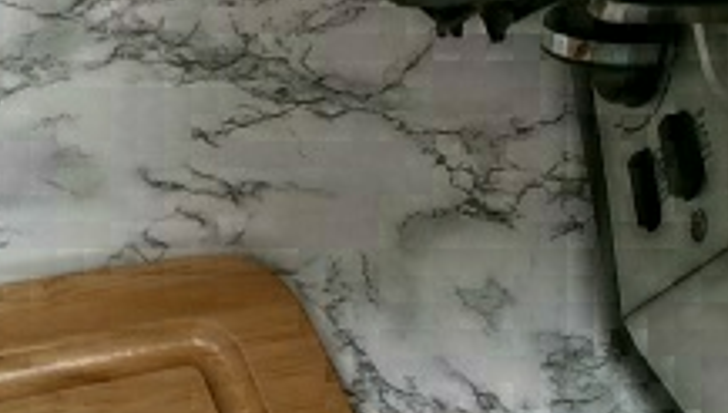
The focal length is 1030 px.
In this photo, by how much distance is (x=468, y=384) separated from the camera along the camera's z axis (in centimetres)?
23.7

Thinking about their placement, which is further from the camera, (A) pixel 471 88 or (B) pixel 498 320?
(A) pixel 471 88

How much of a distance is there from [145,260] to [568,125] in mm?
111

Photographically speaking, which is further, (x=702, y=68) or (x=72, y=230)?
(x=72, y=230)

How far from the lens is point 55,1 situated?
25.7cm

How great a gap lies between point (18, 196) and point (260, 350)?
7.1 centimetres

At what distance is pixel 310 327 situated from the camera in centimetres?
21.7

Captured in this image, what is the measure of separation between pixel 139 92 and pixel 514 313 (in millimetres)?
105

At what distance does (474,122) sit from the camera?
26.3cm

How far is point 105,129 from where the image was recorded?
246 mm

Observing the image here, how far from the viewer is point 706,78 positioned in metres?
0.187

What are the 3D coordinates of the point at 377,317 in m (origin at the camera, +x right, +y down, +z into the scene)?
(0.003, 0.026, 0.239)

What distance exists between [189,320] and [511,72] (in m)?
0.110

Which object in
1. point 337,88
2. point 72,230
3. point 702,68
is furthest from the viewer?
point 337,88

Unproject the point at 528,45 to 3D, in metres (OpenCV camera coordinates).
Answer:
(0.043, -0.042, 0.273)

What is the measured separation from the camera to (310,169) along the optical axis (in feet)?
0.823

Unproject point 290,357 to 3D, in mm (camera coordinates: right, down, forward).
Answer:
(-15, 31, 213)

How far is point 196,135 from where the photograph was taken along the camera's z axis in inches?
9.81

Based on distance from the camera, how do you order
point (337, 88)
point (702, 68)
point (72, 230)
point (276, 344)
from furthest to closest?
point (337, 88), point (72, 230), point (276, 344), point (702, 68)

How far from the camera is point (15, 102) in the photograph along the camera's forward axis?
0.803ft

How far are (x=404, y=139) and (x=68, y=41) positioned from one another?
8.7cm

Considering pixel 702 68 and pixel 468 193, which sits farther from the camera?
pixel 468 193
